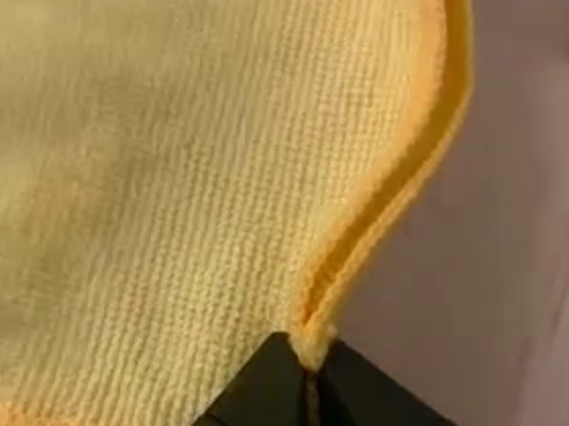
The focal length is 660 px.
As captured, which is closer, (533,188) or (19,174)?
(19,174)

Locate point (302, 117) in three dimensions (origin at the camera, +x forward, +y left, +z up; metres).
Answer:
(0.126, -0.003, 0.018)

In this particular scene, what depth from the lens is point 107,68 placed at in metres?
0.12

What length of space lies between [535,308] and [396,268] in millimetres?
32

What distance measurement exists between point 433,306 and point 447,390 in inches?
0.67

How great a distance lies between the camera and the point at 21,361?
110mm

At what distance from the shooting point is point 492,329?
137mm

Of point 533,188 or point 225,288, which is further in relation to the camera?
point 533,188

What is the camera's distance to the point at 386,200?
0.402 ft

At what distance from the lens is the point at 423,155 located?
127 millimetres

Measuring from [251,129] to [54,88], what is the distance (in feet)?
0.12

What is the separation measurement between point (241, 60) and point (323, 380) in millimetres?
67

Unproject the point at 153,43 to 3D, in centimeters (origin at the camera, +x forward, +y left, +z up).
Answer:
(12.6, 2.5, 3.2)

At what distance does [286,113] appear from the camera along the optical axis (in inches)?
4.97

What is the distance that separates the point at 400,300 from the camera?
0.13m

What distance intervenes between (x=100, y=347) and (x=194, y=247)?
0.02 meters

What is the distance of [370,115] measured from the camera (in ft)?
0.42

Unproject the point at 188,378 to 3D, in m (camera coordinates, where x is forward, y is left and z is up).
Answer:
(0.110, 0.016, -0.028)

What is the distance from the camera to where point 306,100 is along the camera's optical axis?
12.7 cm

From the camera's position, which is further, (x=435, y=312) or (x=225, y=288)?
(x=435, y=312)
